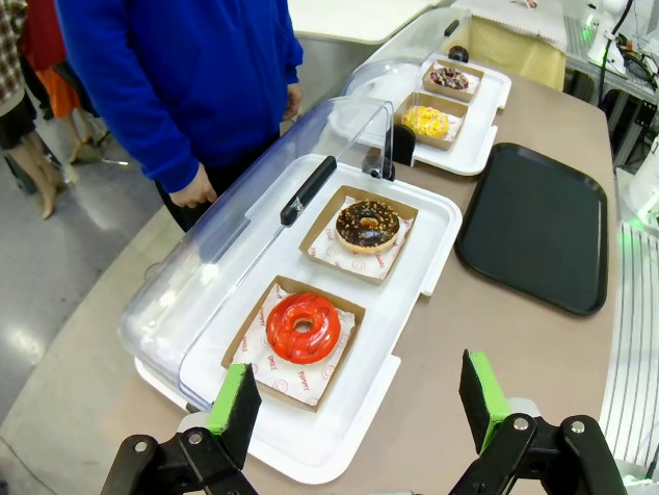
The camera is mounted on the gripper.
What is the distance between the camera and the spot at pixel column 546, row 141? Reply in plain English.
Maybe 71.3 cm.
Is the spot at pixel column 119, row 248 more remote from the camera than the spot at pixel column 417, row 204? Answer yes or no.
Yes.
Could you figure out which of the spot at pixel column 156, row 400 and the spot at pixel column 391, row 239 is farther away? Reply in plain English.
The spot at pixel column 391, row 239 is more distant.
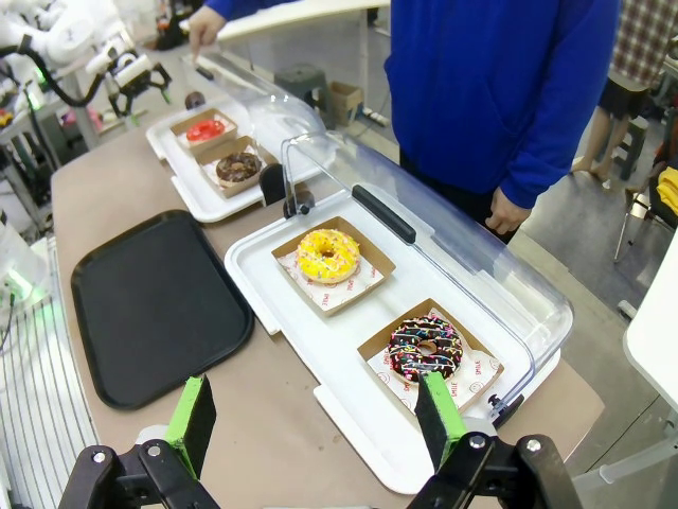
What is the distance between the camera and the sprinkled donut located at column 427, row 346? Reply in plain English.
Maybe 45.2 cm.
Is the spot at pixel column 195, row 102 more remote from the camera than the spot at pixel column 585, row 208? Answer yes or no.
No.
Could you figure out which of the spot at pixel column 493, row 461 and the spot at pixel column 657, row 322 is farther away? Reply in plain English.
The spot at pixel column 657, row 322 is more distant.
